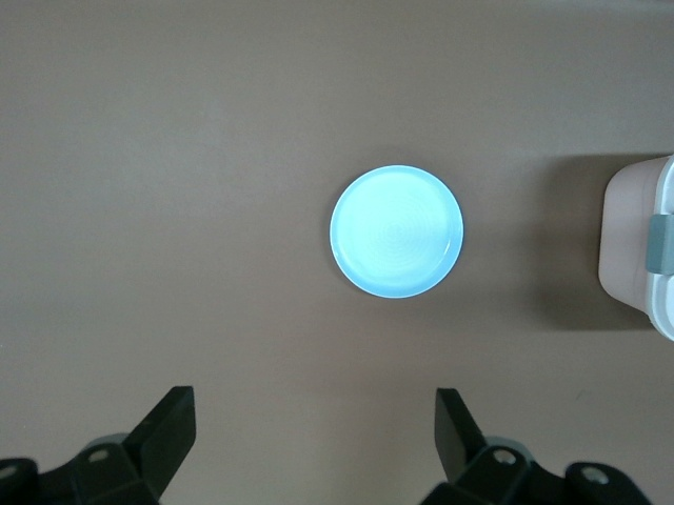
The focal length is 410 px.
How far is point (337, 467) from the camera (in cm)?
64.1
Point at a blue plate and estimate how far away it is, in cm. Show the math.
Pixel: (396, 225)
Edge pixels: (330, 231), (462, 231)
Apparent size = 462 - 330 = 132 px
Real size: about 18.6 cm
Distance = focal length * real size / apparent size = 410 * 18.6 / 132 = 57.8 cm
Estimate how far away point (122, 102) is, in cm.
56.0
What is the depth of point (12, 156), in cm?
56.9
